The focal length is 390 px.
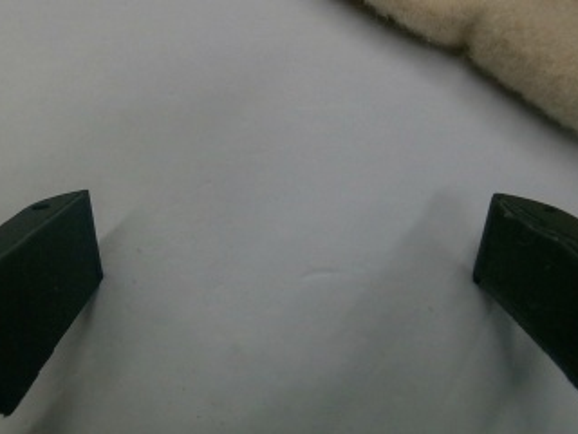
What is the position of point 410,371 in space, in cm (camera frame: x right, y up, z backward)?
(2.8, -3.5, -9.1)

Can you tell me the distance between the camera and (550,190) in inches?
4.56

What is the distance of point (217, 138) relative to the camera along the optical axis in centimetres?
11.2

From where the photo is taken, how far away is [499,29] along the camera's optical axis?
11.9 cm

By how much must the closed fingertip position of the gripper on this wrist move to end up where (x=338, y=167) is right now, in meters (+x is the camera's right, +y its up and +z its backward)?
(0.012, 0.016, 0.000)

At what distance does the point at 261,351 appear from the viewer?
0.090 meters

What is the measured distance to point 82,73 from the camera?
11.8 centimetres

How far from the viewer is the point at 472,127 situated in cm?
12.3

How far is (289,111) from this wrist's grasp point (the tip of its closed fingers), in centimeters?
3.5

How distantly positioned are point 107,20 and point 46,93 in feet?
0.112

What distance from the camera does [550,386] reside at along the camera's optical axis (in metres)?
0.093

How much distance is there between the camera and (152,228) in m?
0.099

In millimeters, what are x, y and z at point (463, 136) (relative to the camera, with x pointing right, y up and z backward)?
(52, 24, -121)

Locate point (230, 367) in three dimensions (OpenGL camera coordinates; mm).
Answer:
(-13, -34, -87)

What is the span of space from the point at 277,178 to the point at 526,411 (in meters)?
0.080

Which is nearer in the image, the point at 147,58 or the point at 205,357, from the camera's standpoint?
the point at 205,357

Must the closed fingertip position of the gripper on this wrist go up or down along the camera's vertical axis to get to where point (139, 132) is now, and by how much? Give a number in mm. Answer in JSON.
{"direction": "up", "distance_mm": 26}

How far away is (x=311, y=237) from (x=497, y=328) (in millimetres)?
49

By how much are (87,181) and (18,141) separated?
0.025m

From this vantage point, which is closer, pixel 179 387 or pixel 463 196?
pixel 179 387

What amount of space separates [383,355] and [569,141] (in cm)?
9.0

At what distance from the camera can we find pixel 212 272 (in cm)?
9.6

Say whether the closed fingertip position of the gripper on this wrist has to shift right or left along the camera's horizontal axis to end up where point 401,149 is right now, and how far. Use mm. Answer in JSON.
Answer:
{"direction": "right", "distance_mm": 31}

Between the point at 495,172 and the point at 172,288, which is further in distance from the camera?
the point at 495,172
